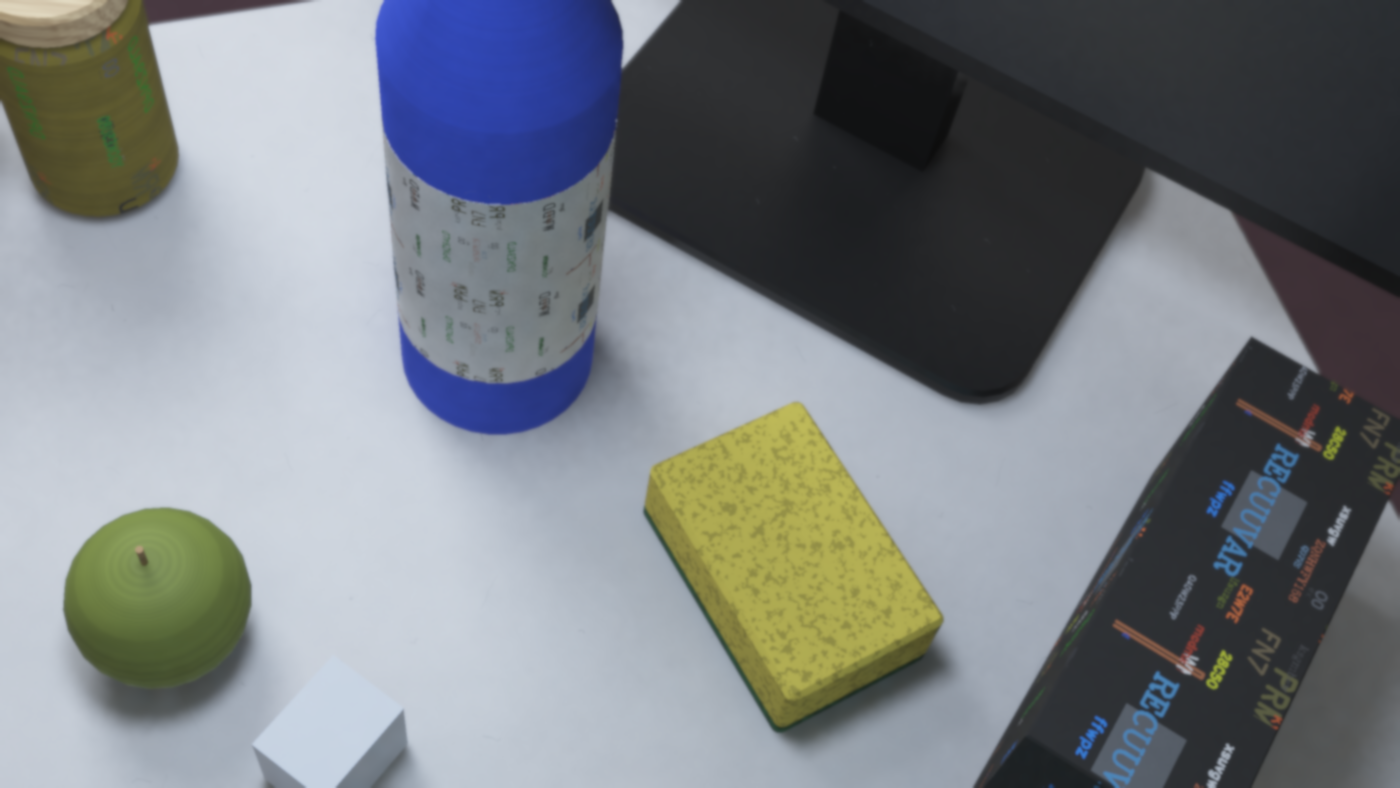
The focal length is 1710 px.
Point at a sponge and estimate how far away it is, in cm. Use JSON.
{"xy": [789, 565], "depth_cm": 61.1}
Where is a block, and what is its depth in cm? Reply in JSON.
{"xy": [332, 733], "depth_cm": 56.4}
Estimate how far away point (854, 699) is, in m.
0.63
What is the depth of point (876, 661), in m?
0.60
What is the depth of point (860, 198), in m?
0.73
